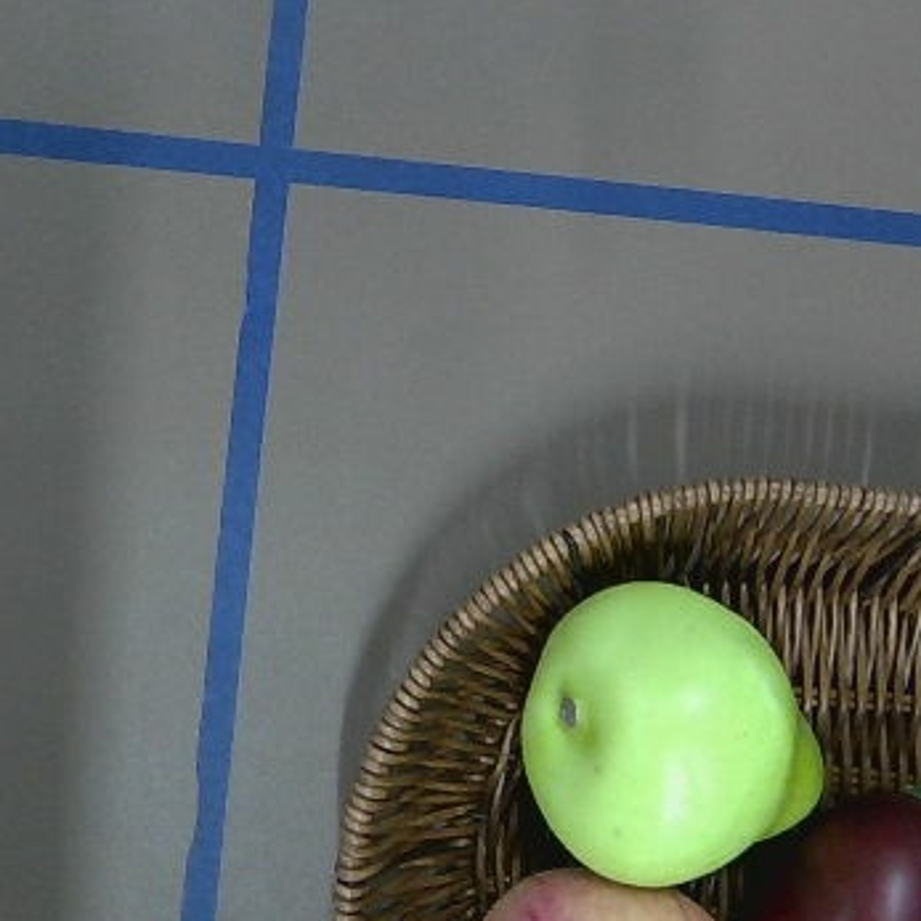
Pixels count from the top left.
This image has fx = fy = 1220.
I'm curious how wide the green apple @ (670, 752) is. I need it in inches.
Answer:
I'd say 2.8in.
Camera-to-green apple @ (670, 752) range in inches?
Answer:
11.9in, roughly.
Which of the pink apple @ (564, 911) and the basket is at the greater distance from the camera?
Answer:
The basket sits farther back.
